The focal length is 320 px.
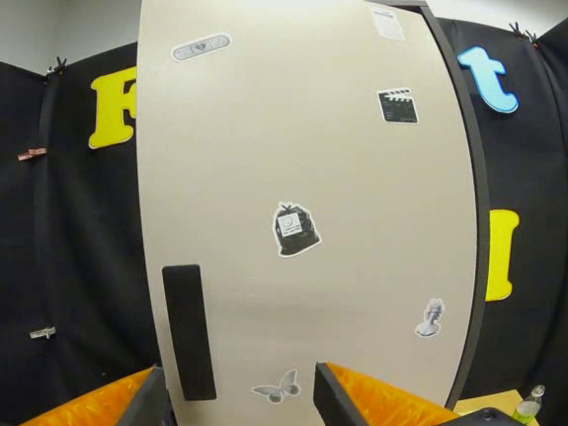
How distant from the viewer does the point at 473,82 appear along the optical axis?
0.75 m

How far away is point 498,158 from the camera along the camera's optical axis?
29.76 inches

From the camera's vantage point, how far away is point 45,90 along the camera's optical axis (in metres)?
0.83

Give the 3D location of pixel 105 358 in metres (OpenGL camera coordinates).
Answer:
(-0.516, -0.491, -0.756)

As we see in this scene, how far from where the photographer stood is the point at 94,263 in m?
0.79

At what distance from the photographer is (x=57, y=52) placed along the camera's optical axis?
2.930 feet

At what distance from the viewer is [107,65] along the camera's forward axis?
830mm

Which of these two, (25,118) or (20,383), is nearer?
(20,383)

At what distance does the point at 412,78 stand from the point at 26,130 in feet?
3.46

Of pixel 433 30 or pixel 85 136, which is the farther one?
pixel 85 136

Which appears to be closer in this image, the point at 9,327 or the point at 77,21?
the point at 9,327

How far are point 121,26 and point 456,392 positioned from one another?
1.42 meters

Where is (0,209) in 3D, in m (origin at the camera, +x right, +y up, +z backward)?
(-0.774, 0.030, -0.642)

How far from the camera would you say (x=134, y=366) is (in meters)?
0.78

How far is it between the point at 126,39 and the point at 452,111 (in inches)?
41.55

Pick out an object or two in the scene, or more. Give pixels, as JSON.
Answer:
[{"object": "dark handle", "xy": [189, 333]}, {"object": "small butterfly sticker", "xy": [278, 391]}, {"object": "small bottle", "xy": [527, 406]}, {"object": "shoe cabinet", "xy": [335, 169]}]

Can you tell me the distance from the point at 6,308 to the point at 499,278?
1381 mm

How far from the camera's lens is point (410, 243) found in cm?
28.9
